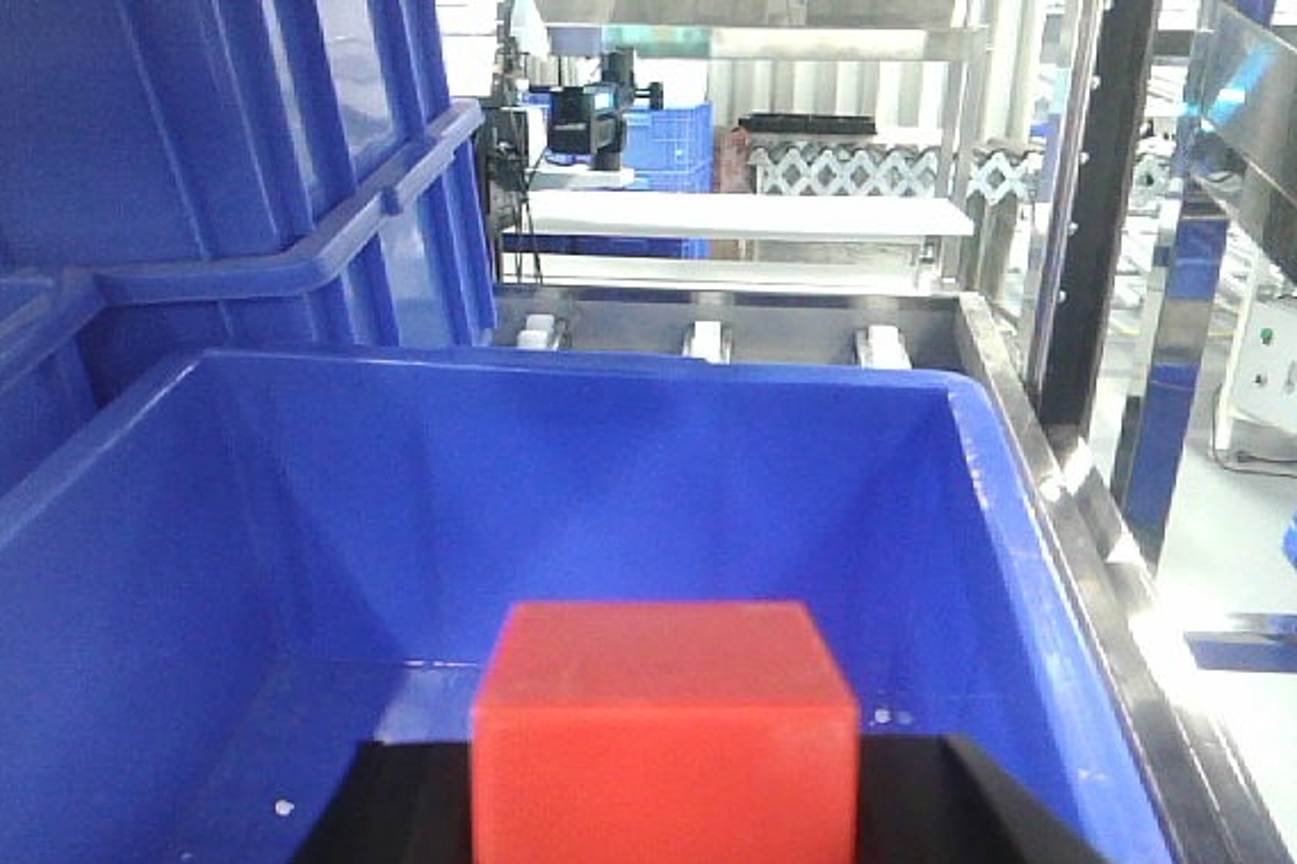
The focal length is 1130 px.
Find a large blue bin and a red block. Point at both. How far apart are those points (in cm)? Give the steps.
Large blue bin: pixel (260, 571), depth ≈ 54.5 cm
Red block: pixel (666, 746), depth ≈ 9.8 cm
Difference across the image ≈ 19.3 cm
Depth difference = 54.5 - 9.8 = 44.7 cm
Straight-line distance = sqrt(difference across the image^2 + depth difference^2) = sqrt(19.3^2 + 44.7^2) = 48.7 cm
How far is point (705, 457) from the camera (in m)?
0.50
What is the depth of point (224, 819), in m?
0.48
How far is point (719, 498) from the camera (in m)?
0.51
